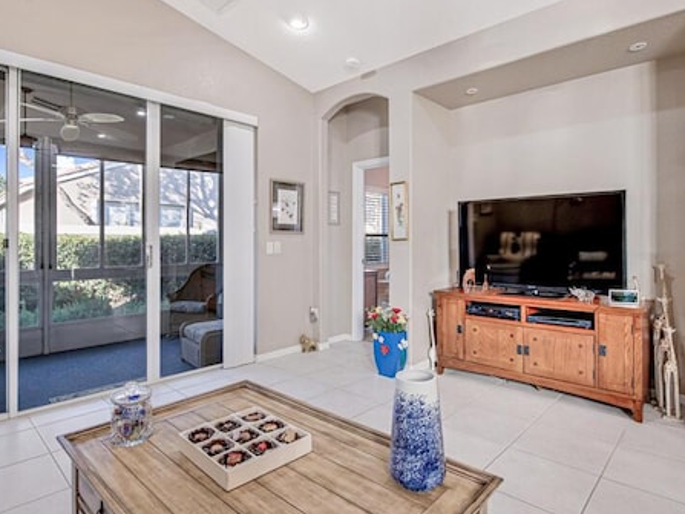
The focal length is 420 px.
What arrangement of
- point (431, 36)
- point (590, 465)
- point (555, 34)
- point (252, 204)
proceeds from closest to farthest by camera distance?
point (590, 465) < point (555, 34) < point (431, 36) < point (252, 204)

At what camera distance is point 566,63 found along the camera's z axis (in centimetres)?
311

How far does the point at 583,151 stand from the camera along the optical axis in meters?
3.46

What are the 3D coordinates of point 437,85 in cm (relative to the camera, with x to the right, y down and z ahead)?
(83, -150, 355)

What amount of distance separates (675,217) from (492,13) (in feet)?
6.68

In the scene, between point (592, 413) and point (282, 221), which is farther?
point (282, 221)

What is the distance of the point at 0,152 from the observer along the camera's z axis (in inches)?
112

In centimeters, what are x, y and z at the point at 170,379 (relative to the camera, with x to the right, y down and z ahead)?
(-149, 106, 369)

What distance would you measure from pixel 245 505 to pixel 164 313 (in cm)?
281

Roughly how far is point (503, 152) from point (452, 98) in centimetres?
70

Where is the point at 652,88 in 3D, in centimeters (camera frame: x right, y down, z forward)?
(236, -129, 310)

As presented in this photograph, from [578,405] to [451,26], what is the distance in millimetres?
3054

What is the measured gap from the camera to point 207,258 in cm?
391

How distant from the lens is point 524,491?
6.79 feet

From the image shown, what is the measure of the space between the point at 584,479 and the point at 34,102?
420cm

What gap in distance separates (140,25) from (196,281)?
86.9 inches

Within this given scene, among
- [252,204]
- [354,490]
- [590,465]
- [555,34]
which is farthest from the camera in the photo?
[252,204]

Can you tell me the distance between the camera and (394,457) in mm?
1240

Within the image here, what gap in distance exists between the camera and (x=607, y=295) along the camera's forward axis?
3.23m

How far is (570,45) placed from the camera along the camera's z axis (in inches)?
111

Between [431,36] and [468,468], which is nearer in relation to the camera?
[468,468]

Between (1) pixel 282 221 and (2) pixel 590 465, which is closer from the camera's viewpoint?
(2) pixel 590 465

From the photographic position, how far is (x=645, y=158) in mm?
3157
